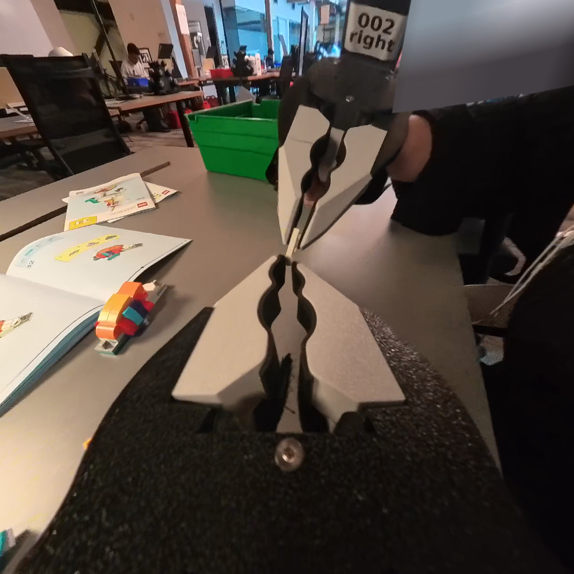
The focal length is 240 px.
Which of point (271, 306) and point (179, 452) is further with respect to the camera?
point (271, 306)

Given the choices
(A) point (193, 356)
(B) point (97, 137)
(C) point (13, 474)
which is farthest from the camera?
(B) point (97, 137)

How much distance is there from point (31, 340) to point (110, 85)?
659.2cm

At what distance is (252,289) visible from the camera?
0.347ft

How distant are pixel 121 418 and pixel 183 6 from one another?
794.6 centimetres

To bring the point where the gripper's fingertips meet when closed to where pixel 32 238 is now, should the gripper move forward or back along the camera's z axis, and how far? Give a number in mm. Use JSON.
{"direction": "forward", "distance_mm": 188}

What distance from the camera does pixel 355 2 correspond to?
0.496ft

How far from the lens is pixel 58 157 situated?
153.4cm

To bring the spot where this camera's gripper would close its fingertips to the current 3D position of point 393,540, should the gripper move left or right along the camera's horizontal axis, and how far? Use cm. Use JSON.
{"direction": "right", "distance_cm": 1.7}

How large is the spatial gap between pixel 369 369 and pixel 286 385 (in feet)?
0.367

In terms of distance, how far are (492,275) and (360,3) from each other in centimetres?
85.1

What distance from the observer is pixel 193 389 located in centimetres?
6.6

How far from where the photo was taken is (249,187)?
44.6cm

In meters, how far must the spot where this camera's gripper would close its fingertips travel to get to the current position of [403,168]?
0.193

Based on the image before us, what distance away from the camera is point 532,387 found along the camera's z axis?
0.458 feet

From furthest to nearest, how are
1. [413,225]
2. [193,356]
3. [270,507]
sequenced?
[413,225]
[193,356]
[270,507]

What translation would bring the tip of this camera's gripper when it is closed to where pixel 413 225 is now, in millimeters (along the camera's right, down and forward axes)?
(162, -64, 157)

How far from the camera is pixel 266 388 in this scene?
0.072 meters

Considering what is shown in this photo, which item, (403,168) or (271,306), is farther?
(403,168)

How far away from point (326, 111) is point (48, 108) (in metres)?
2.125

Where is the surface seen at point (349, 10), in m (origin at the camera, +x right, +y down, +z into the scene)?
(0.041, -0.180, 0.157)

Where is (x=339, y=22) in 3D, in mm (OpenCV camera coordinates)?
(1022, -5143, 4689)

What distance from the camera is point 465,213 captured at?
0.288 metres

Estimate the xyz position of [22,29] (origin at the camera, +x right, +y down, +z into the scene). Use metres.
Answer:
(-4.931, -4.803, 4.496)

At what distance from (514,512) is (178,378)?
0.079 meters

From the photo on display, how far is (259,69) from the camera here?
3.838 m

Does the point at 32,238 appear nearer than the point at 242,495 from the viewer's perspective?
No
